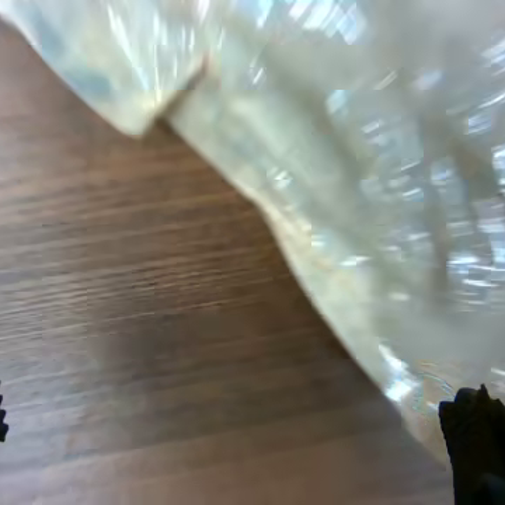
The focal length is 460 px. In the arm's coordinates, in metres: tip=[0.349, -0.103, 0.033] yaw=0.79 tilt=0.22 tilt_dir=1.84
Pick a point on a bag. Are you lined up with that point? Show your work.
Bag: at (404, 184)
Going straight down, the gripper lands at: (202, 320)
Error right in the picture ≈ 0.061 m
Error up in the picture ≈ 0.042 m
Picture right, in the arm's axes = (cos(yaw), sin(yaw)) = (cos(0.79), sin(0.79)) = (0.704, 0.710)
Picture up, in the arm's axes = (-sin(yaw), cos(yaw)) = (-0.710, 0.704)
Move = error right × picture right + error up × picture up = 0.061 × (0.704, 0.710) + 0.042 × (-0.710, 0.704) = (0.013, 0.073) m
Target = tip + move = (0.349, -0.103) + (0.013, 0.073) = (0.362, -0.030) m
Distance to move = √(0.013² + 0.073²) = 0.074 m
Lined up (within 0.02 m)? 0.074 ≥ 0.02, so no
